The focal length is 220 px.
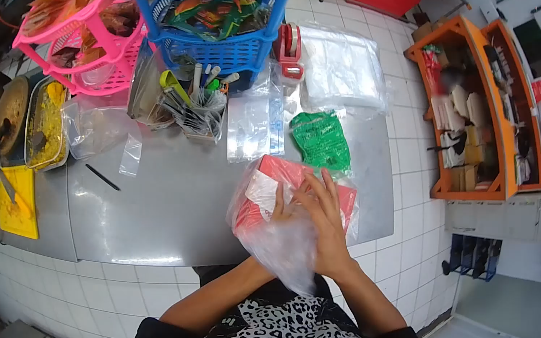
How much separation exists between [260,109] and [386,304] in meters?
0.52

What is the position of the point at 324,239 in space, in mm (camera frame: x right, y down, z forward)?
(78, 104, 305)

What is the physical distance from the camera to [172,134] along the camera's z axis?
19.92 inches

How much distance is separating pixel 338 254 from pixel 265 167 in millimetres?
208

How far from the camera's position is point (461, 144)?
145.7 cm

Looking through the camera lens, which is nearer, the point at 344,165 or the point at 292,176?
the point at 292,176

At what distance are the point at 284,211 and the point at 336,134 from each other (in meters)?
0.30

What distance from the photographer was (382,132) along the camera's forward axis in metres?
0.63

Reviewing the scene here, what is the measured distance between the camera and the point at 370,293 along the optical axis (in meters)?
0.32

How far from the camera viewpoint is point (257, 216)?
415mm

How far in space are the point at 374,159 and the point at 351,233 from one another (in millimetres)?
233

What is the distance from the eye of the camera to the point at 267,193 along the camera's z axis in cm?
41.1

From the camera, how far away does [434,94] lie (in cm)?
150.7

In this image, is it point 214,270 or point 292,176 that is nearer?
point 292,176

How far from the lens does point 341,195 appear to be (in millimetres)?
460

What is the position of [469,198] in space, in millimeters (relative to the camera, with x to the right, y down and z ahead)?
(1765, 279, 1369)

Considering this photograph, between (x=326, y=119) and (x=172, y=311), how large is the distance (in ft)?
1.90

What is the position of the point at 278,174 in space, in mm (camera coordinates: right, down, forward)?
(15, 11, 417)

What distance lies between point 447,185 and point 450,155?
0.890 feet

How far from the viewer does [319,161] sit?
579mm
